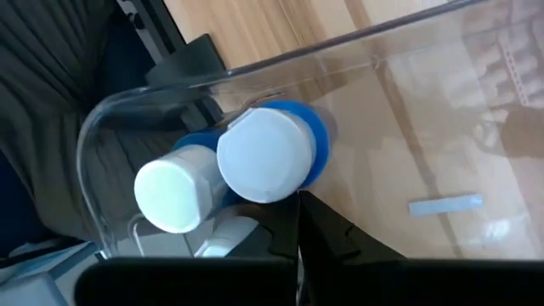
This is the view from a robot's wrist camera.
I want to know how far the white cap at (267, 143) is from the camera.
8cm.

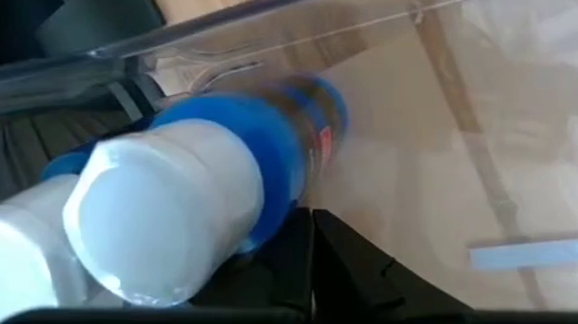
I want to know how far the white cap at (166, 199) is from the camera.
6cm.

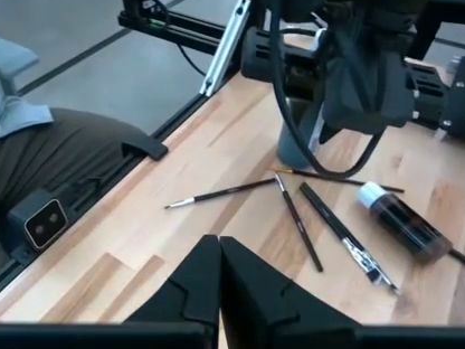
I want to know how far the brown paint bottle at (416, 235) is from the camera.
36cm.

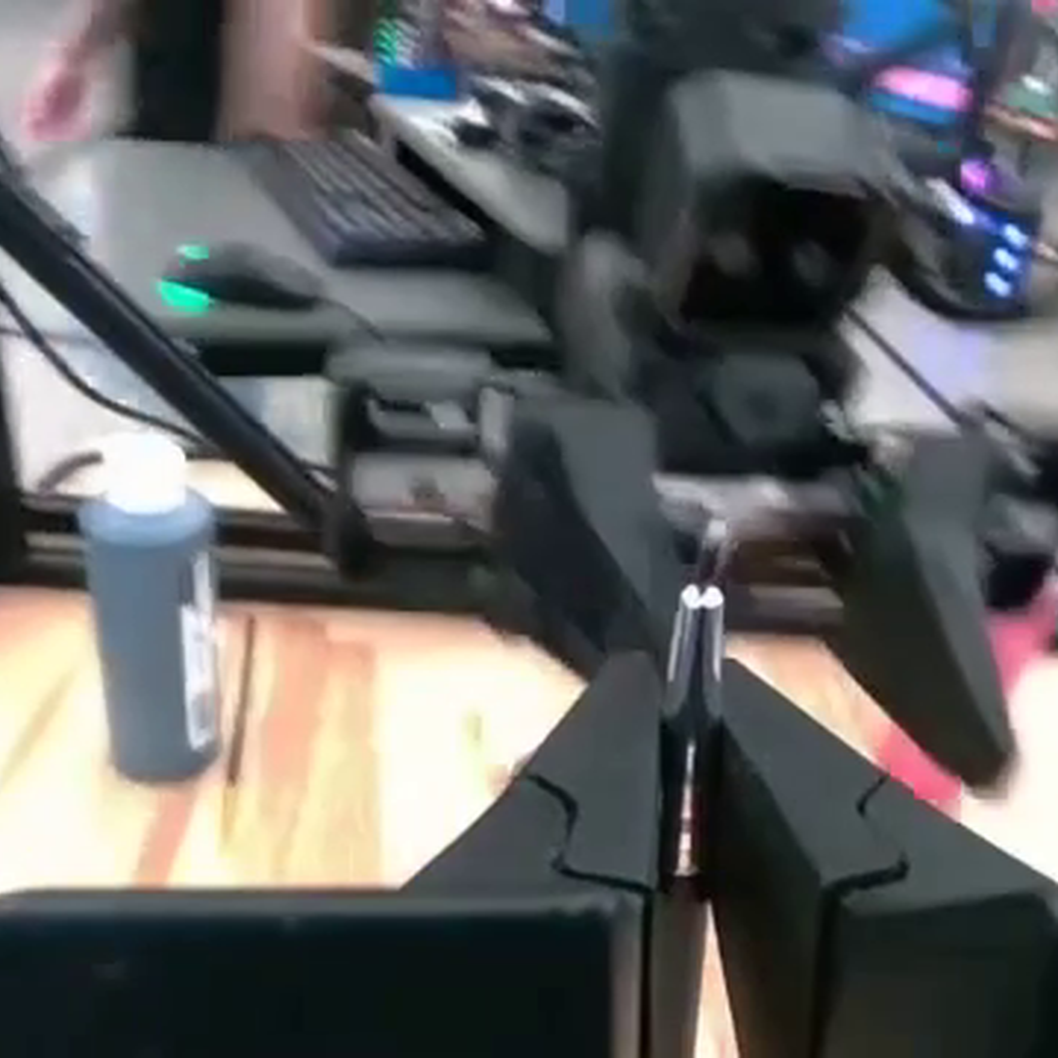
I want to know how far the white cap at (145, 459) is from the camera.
37cm.

